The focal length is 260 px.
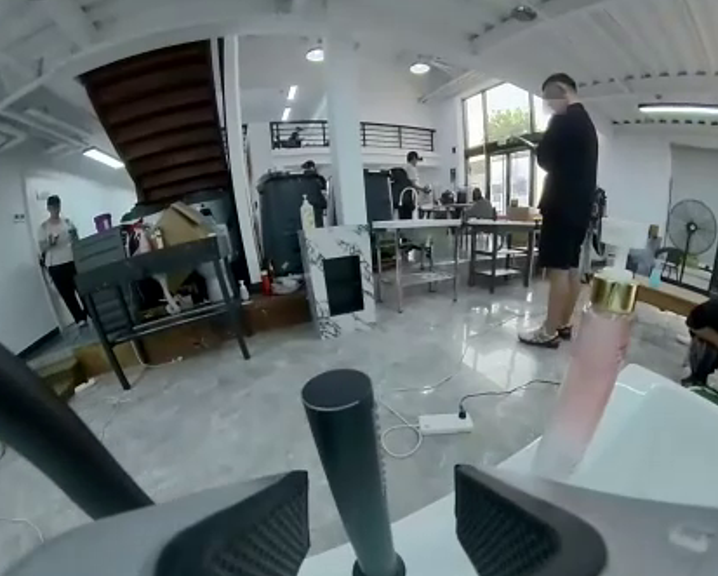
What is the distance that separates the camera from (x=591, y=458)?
0.207m

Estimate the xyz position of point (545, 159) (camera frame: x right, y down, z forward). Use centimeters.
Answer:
(107.9, -82.3, 134.7)

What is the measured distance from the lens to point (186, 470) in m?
0.844

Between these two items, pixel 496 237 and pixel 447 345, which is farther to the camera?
pixel 496 237

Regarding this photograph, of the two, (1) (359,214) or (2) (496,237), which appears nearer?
(1) (359,214)

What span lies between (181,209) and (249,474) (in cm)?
197.1

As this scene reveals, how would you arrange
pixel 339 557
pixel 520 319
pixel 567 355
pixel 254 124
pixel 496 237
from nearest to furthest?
pixel 339 557, pixel 567 355, pixel 520 319, pixel 496 237, pixel 254 124

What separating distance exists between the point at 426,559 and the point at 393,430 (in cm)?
95.0

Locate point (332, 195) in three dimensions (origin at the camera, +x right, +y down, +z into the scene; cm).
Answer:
(-25.2, -89.2, 255.5)

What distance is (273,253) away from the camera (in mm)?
2432

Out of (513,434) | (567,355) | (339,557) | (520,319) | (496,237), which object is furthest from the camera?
(496,237)

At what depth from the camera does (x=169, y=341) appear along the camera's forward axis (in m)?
1.909

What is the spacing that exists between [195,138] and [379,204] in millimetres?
2418

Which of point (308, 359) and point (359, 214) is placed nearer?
point (308, 359)

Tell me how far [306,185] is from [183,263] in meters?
1.283

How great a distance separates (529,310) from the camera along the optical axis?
220.1cm

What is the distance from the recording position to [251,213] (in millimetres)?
2319

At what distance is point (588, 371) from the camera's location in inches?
6.61

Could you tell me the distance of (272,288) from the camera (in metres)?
2.306

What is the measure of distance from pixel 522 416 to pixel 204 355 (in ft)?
7.252

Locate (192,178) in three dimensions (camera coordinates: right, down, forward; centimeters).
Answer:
(-231.6, -161.6, 339.6)

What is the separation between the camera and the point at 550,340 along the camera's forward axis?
59.11 inches

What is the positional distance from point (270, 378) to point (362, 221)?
1.529 m
